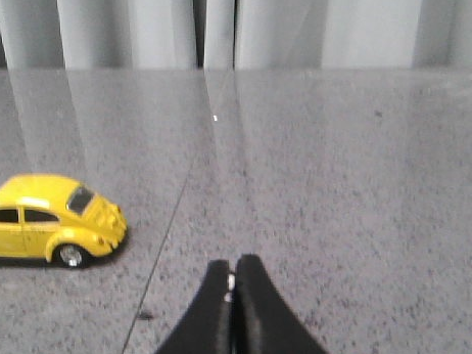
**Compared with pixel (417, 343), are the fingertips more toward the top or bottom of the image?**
The fingertips are closer to the top edge than pixel (417, 343).

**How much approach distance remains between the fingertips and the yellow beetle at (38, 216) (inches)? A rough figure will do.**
Estimated 6 in.

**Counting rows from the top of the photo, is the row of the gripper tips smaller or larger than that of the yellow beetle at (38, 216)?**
The row number is larger for the gripper tips.

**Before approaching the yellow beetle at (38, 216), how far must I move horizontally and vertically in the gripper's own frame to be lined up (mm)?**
Go 110 mm to the left and 56 mm down.

